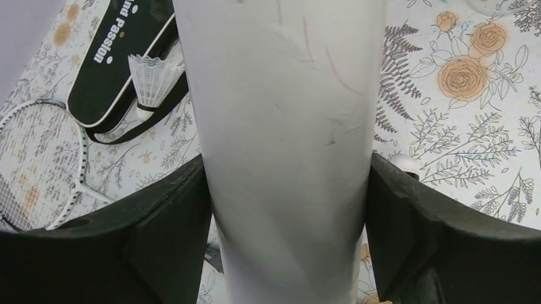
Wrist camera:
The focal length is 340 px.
Pulling a blind down over this picture from the top, which disappears first: the thin black strap at [92, 133] or the shuttlecock at [155, 73]? the shuttlecock
For someone behind the camera facing the same way, is the shuttlecock at [155, 73] on their left-hand side? yes
